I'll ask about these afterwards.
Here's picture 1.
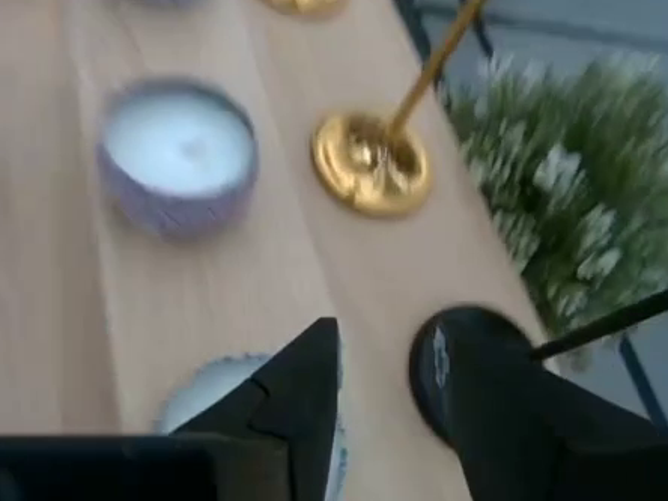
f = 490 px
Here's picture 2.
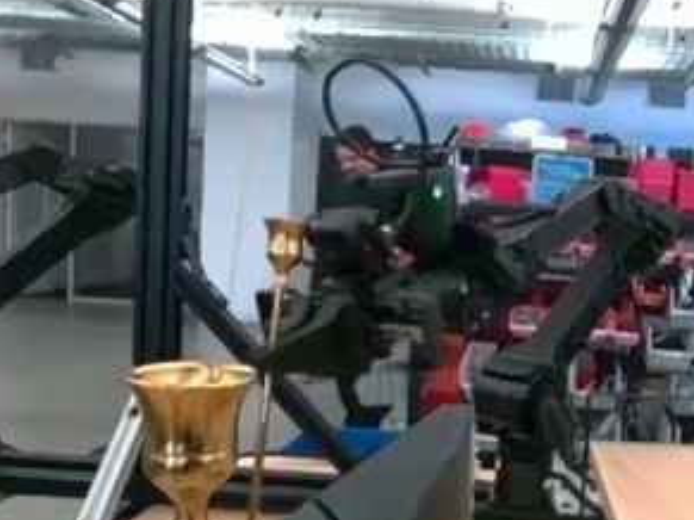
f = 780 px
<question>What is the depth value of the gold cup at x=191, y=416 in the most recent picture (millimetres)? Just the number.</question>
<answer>209</answer>
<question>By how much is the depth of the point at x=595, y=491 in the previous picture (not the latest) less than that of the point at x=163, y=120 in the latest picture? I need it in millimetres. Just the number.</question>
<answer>727</answer>
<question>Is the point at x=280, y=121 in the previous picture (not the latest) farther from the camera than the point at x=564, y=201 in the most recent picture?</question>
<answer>no</answer>
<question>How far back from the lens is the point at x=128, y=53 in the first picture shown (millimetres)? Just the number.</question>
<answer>236</answer>
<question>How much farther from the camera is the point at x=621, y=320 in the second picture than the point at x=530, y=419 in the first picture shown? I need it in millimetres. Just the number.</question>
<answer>2210</answer>
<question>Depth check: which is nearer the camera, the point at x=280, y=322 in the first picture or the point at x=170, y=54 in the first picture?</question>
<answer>point at x=280, y=322 in the first picture</answer>
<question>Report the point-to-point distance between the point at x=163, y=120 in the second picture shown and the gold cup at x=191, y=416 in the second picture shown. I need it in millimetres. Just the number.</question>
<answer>606</answer>
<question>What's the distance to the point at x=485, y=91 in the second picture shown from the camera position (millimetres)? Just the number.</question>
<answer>4552</answer>
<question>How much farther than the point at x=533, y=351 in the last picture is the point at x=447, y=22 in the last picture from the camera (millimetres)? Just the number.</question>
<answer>3603</answer>
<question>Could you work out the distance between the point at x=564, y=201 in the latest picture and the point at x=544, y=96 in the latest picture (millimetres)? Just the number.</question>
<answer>3926</answer>
